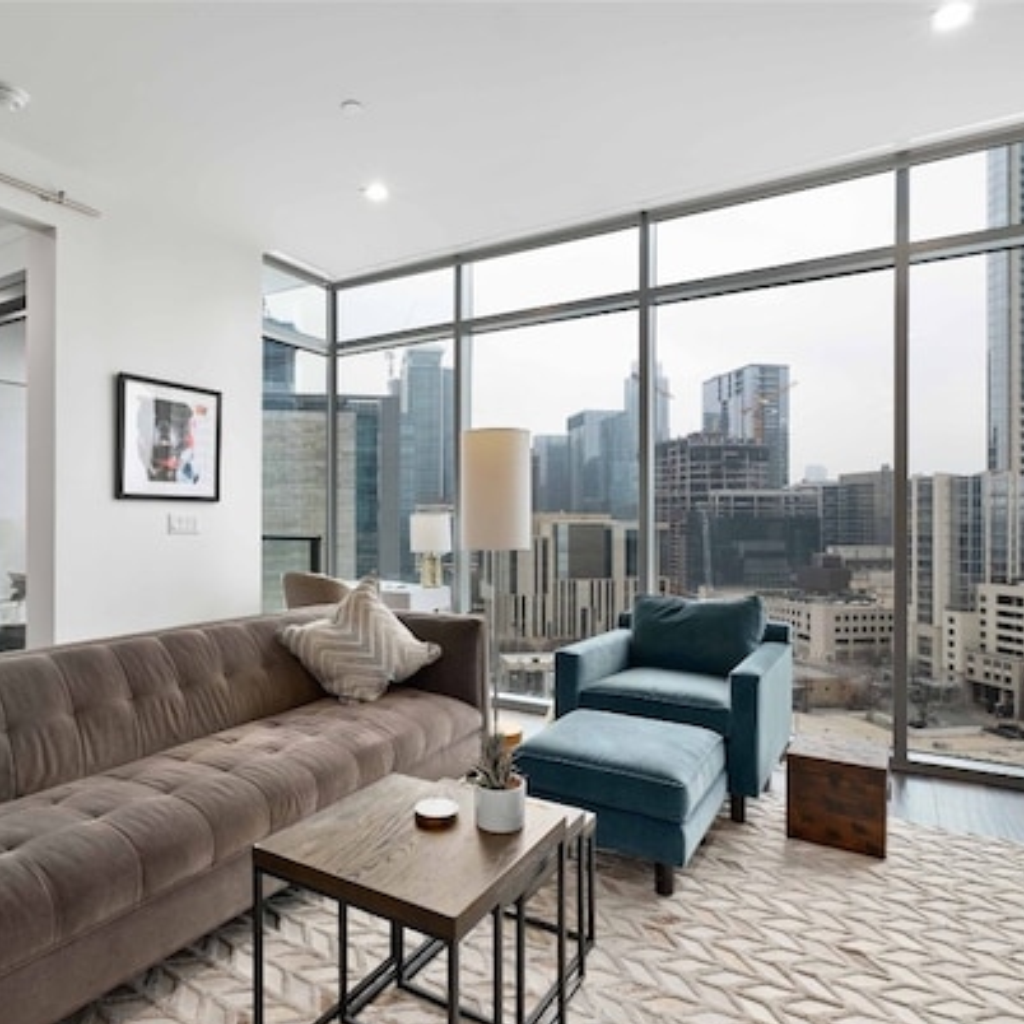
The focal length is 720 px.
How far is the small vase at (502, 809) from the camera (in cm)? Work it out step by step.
Endpoints: (512, 778), (512, 834)
Physical size: about 12.1 cm
Apparent size = 834 - 778 = 56 px
Distance = focal length * physical size / apparent size = 720 * 12.1 / 56 = 155.6 cm
